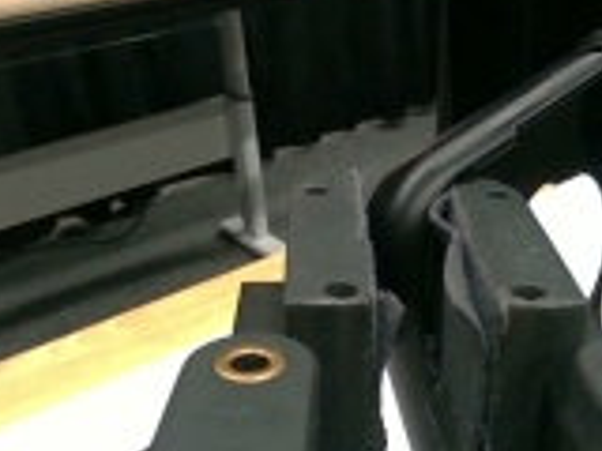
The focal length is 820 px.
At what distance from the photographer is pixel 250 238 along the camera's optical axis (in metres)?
2.04

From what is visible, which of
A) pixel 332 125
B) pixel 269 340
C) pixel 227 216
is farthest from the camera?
pixel 332 125

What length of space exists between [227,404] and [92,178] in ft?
6.11

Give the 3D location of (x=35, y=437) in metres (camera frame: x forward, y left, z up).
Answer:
(0.429, 0.138, -0.112)

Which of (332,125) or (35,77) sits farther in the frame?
(332,125)

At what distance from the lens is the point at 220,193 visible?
243.6 centimetres

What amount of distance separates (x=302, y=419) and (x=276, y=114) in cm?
244.8

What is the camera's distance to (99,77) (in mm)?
2082

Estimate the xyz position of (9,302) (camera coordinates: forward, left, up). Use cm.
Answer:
(194.8, 68.1, -18.4)

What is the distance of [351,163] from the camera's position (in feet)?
8.02

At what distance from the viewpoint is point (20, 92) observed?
197.3cm

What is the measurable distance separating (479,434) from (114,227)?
2.26m

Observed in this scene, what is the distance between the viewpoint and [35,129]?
2.02m

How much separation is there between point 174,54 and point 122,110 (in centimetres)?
20.2

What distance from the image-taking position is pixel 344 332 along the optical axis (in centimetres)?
8.6

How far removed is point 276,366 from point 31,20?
3.647ft

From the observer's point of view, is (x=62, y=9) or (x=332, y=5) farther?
(x=332, y=5)

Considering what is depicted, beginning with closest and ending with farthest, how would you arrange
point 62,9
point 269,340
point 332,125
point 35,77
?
point 269,340 → point 62,9 → point 35,77 → point 332,125

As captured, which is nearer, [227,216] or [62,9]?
[62,9]

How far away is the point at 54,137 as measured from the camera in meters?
2.06

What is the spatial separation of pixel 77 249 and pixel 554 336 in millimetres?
2176

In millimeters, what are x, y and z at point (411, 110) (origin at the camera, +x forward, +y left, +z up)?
(2786, -381, 386)

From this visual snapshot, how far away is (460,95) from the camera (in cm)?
154.7
